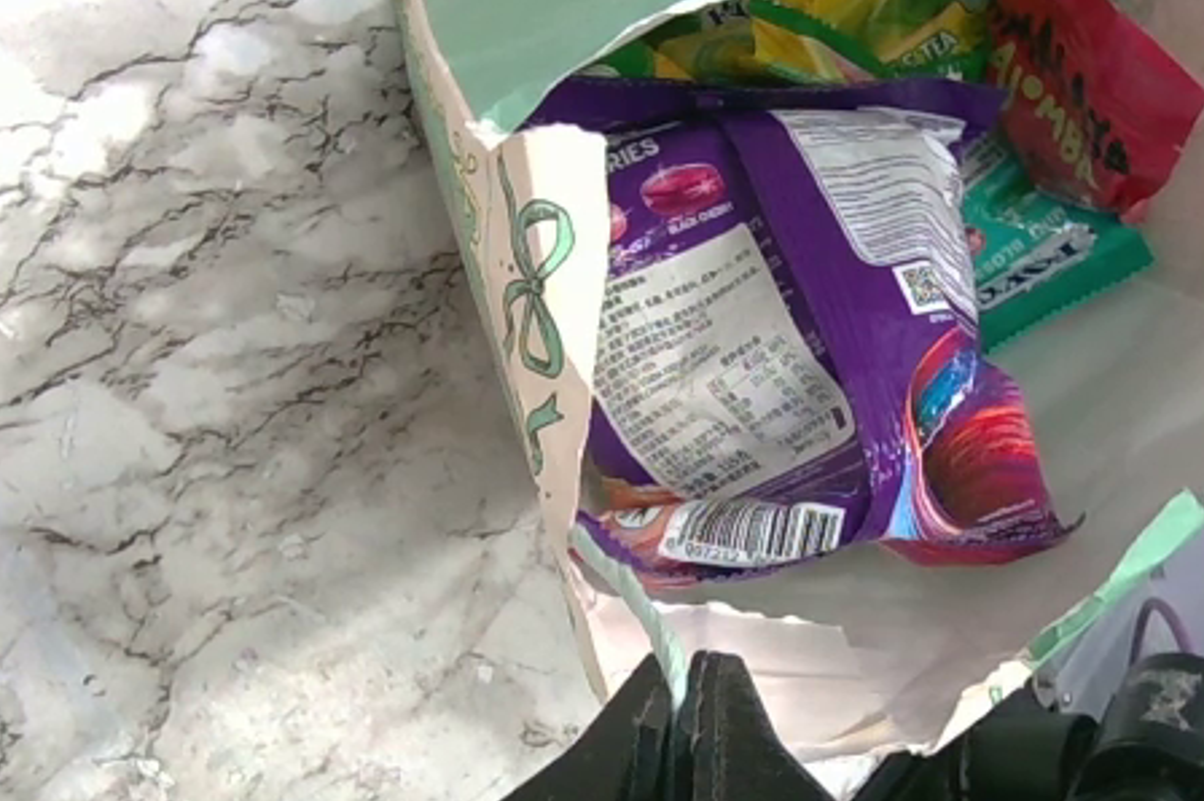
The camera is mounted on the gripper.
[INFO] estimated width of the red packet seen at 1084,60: 1.6 in.
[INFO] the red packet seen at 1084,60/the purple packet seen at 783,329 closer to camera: The purple packet.
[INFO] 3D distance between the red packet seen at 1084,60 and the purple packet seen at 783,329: 4.6 in.
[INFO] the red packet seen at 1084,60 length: 2.6 in.
